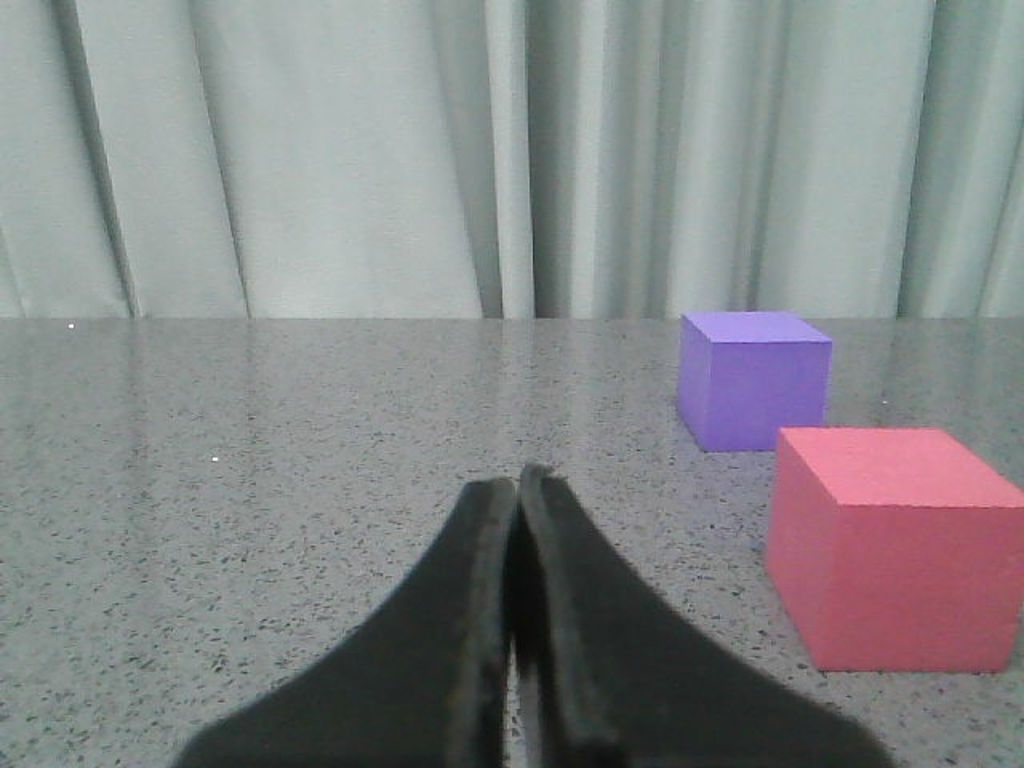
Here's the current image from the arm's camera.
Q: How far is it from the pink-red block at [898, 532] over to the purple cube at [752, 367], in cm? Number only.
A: 17
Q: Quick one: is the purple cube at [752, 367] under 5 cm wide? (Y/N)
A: N
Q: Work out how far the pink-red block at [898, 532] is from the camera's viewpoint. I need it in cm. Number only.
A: 24
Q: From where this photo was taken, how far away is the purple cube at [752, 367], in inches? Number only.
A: 16
